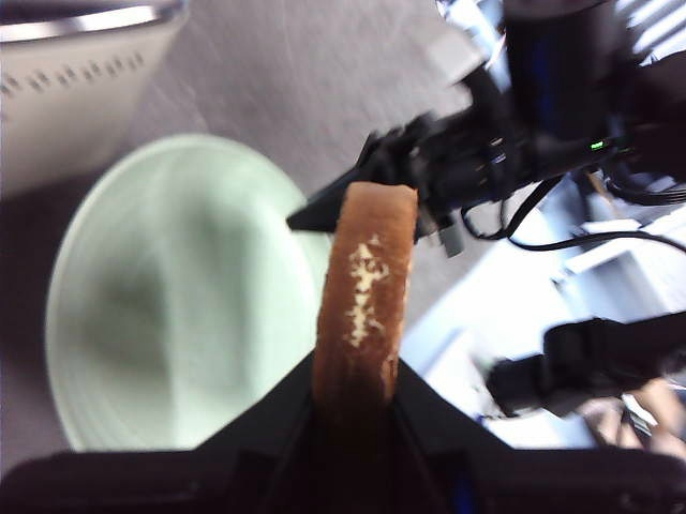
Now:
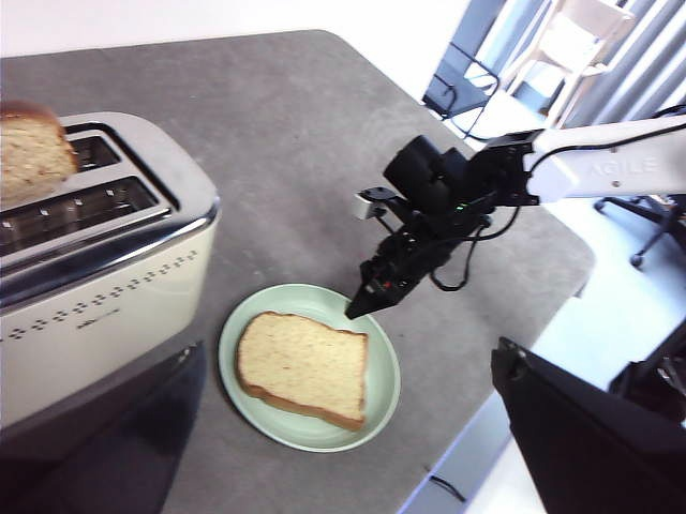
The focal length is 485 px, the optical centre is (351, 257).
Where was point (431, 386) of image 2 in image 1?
hidden
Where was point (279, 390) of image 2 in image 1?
hidden
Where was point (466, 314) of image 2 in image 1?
hidden
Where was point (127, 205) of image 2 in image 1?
out of view
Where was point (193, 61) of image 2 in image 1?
out of view
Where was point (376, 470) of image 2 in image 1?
hidden
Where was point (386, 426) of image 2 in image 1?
hidden
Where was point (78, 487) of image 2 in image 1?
on the gripper
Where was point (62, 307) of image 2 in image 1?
out of view
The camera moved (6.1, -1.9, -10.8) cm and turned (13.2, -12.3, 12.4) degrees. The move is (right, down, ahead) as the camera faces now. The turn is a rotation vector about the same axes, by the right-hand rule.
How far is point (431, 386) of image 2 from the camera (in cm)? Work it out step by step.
Match in image 1: hidden, so can't triangulate
Estimated depth: about 60.0 cm
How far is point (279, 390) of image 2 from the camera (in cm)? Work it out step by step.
Match in image 1: hidden, so can't triangulate
Estimated depth: about 48.9 cm
